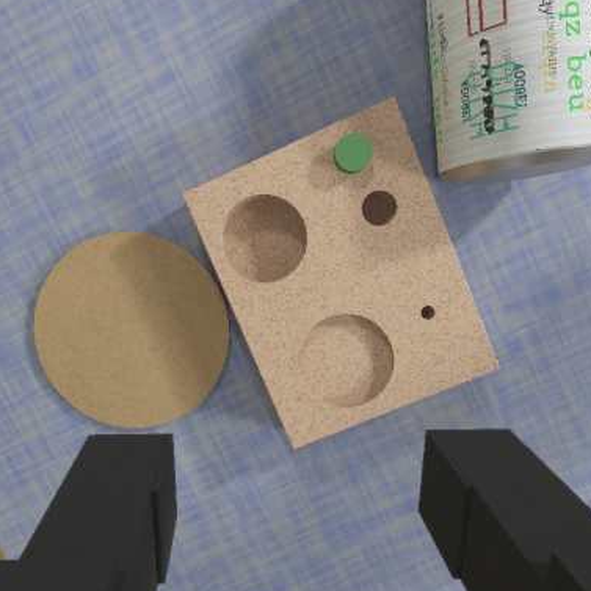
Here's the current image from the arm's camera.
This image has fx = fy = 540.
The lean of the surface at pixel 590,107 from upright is 65 degrees.
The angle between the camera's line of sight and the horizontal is 86 degrees.
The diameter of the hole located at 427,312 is 0.6 cm.
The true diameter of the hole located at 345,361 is 4.5 cm.
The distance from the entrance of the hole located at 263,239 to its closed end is 1.5 cm.
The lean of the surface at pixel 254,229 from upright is 90 degrees.
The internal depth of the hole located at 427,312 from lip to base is 0.8 cm.
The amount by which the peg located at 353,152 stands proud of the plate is 0.7 cm.
